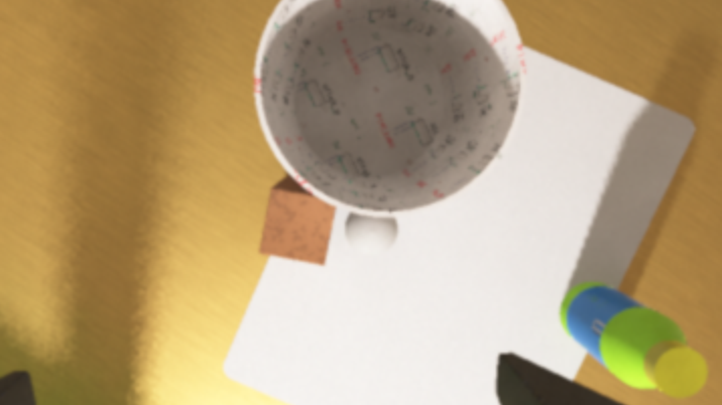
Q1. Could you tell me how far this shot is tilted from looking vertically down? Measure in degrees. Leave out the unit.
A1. 6

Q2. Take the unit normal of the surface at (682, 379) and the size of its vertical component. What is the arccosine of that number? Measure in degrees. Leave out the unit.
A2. 0

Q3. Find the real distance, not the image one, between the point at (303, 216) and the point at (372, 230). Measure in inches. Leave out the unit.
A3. 4.2

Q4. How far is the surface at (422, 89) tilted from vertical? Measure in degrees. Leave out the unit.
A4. 90

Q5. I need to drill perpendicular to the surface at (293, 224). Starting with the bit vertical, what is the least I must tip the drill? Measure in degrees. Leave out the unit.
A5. 0

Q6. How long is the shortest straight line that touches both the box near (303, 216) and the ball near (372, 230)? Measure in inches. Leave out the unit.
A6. 0.4

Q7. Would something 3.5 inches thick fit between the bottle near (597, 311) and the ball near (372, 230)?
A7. yes

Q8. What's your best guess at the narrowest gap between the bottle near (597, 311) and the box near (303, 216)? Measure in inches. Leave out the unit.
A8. 7.4

